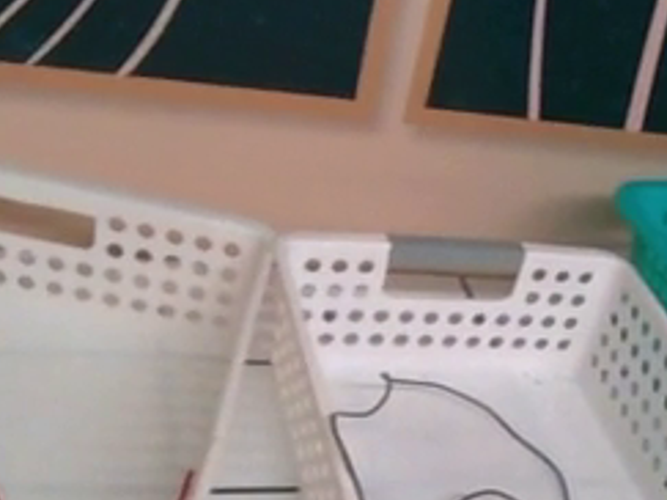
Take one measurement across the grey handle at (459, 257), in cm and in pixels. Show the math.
Real size ≈ 7.6 cm
Opposite edges: (391, 253), (523, 261)
Apparent size = √((523 − 391)² + (261 − 253)²) = 132 px
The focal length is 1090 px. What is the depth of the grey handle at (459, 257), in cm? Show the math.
Distance from the camera = focal length × real size / apparent size = 1090 × 7.6 / 132 = 62.8 cm
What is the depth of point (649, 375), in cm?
60.3
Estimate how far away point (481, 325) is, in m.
0.628
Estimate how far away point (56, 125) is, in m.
0.595
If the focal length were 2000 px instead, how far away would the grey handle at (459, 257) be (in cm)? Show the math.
Distance from the camera = focal length × real size / apparent size = 2000 × 7.6 / 132 = 115.2 cm
